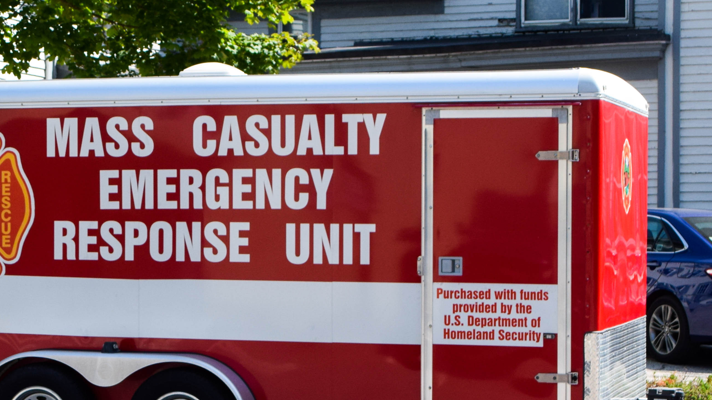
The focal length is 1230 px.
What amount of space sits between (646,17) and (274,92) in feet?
41.2

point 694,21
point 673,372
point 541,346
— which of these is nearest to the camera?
point 541,346

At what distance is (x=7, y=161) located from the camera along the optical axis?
8.24m

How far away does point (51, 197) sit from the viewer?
26.8ft

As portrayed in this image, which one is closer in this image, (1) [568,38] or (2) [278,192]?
(2) [278,192]

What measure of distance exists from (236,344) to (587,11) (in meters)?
13.1

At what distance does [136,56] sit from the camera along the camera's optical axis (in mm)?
13479

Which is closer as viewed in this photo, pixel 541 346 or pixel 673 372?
pixel 541 346

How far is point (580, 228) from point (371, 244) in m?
1.30

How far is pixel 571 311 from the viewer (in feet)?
24.3

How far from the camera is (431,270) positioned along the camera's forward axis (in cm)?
762

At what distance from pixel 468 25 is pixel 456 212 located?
13.0 metres

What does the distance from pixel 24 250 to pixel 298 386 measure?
2.09 meters

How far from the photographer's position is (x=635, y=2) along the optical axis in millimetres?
19198

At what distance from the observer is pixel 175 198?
8.00m

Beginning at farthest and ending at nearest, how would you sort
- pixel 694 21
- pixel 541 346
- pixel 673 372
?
pixel 694 21 → pixel 673 372 → pixel 541 346

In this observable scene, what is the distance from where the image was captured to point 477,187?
7.57m

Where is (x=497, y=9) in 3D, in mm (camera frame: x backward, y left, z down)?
(-20080, -2301, -3097)

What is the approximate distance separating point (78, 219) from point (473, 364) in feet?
9.13

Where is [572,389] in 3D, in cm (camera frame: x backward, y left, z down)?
(-739, -131, 115)

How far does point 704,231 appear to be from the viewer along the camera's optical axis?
1273 cm

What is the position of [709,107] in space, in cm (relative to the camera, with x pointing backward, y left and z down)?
(-1761, -503, -132)

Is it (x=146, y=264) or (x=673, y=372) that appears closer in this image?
(x=146, y=264)
